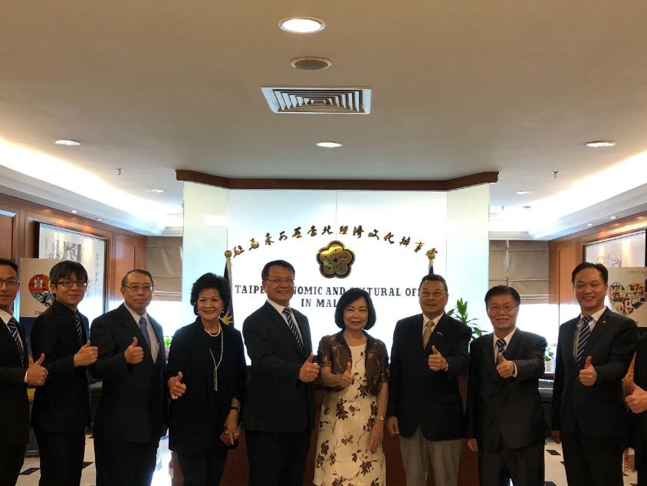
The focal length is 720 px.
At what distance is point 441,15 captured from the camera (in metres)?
3.39

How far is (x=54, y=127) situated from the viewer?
5768 millimetres

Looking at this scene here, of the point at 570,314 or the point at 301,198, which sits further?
the point at 570,314

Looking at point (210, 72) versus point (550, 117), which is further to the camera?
point (550, 117)

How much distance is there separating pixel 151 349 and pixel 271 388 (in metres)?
0.67

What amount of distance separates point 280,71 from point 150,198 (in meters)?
6.08

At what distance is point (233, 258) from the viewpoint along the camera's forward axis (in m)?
7.83

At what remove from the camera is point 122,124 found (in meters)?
5.63

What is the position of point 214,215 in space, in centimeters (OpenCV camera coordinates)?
(-118, -29, 781)

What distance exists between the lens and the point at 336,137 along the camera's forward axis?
594 cm

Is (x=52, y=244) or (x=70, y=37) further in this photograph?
(x=52, y=244)

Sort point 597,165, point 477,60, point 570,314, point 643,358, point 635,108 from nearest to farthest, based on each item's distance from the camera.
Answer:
point 643,358 < point 477,60 < point 635,108 < point 597,165 < point 570,314

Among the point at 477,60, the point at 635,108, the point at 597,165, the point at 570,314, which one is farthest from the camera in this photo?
the point at 570,314

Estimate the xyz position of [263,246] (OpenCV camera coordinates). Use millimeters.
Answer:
(-661, 38, 7907)

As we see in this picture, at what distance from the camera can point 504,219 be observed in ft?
38.8

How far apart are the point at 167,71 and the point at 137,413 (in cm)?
196

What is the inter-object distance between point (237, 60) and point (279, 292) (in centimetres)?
130

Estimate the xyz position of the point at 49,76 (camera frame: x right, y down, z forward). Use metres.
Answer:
(-1.64, -0.99, 4.37)

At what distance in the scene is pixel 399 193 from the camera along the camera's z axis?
7.96 meters

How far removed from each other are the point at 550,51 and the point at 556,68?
30 cm

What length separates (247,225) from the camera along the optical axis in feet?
26.0

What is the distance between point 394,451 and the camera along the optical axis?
524 centimetres

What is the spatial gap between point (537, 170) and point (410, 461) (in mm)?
4317
